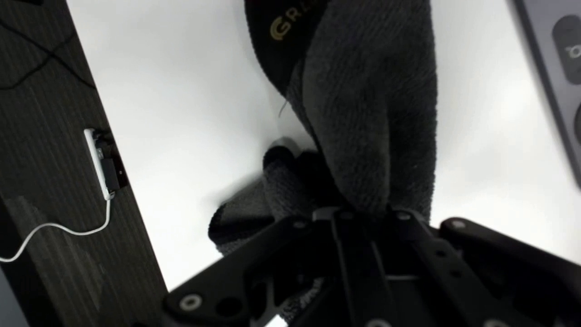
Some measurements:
**how far away is the spot at pixel (469, 202) from the camera in this shot**
18.5 centimeters

**Okay, how far behind the spot at pixel (263, 120) does the spot at pixel (7, 244) sit?**
94.2 centimeters

**Looking at this photo, is the spot at pixel (154, 284) farther from the camera than the spot at pixel (428, 157)?**
Yes

**distance from camera to the spot at pixel (89, 121)?**
102.1 centimeters

